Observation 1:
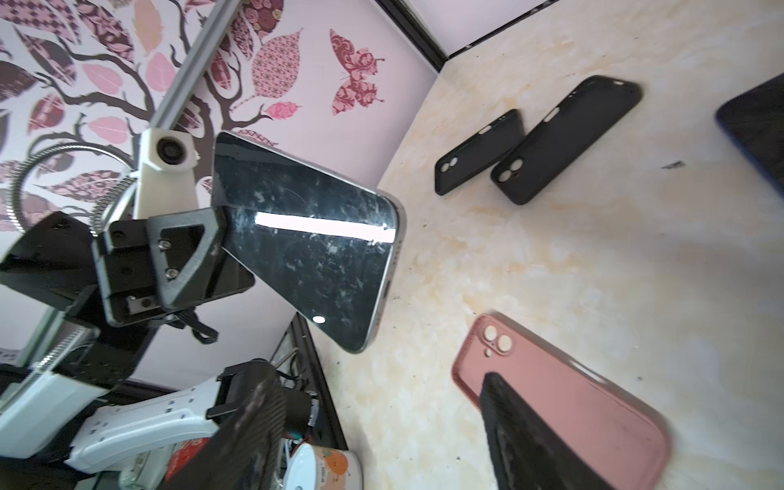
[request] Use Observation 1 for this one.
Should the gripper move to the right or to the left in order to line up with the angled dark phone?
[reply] Right.
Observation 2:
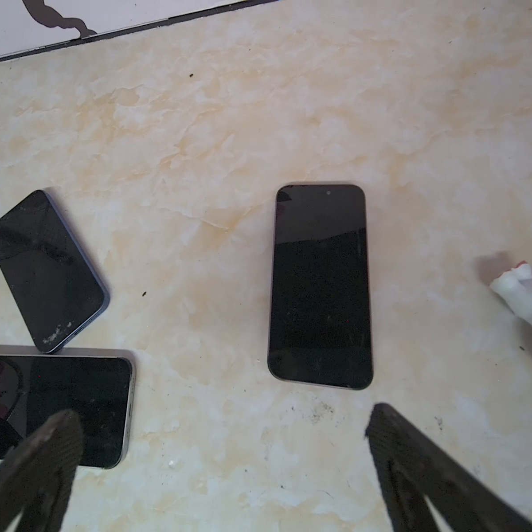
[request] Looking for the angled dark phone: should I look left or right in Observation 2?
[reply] Left.
